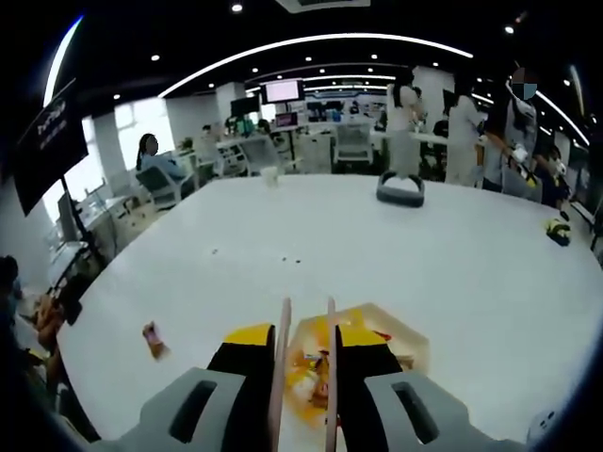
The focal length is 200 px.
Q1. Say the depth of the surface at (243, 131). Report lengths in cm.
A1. Depth: 334.8 centimeters.

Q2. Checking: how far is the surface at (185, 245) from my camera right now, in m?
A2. The depth is 0.543 meters.

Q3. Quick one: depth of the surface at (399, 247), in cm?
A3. The camera is 44.1 centimeters from the surface at (399, 247).

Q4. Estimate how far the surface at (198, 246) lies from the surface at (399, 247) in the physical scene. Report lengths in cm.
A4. Approximately 54.9 centimeters.

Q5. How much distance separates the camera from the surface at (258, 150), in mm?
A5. Around 1695 millimeters.

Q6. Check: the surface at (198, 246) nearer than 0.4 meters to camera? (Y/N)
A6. N.

